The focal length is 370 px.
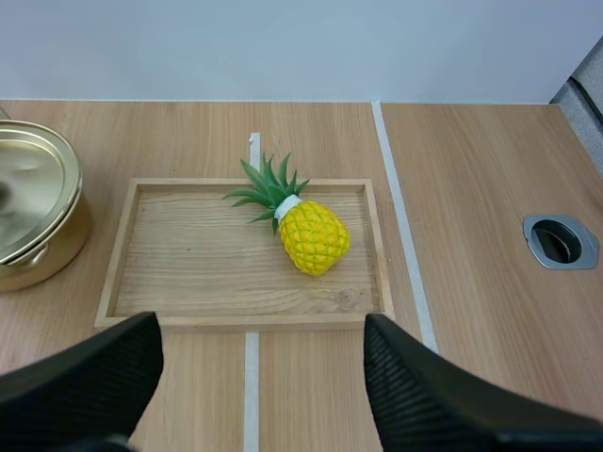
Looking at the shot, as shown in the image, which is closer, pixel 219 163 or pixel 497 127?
pixel 219 163

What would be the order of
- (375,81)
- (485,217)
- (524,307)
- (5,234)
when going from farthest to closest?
(375,81) → (485,217) → (524,307) → (5,234)

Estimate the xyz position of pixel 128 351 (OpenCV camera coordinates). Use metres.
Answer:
(-0.046, 0.032, 0.096)

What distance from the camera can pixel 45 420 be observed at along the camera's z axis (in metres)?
0.07

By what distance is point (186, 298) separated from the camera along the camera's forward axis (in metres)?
0.34

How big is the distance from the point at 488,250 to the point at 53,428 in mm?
409

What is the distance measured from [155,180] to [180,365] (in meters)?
0.19

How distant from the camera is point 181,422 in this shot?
295 millimetres

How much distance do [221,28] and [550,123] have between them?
451mm

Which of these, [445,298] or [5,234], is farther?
[445,298]

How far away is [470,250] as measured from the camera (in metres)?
0.39

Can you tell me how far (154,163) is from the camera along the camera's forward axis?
42.8 cm

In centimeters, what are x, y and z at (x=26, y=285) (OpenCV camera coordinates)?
(-25.6, 5.2, 33.4)

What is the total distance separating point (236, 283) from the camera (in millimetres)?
350

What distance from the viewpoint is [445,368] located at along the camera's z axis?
0.08m

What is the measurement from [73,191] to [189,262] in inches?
4.64

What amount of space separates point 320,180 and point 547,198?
0.28 m

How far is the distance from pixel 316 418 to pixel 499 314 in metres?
0.20

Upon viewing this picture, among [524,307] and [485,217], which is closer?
[524,307]

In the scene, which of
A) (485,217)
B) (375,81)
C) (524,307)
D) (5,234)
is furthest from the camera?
(375,81)

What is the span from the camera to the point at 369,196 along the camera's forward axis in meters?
0.39

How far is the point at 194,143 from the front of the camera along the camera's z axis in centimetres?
44.7

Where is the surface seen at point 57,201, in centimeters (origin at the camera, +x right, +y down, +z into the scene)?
(-21.1, -2.4, 31.0)
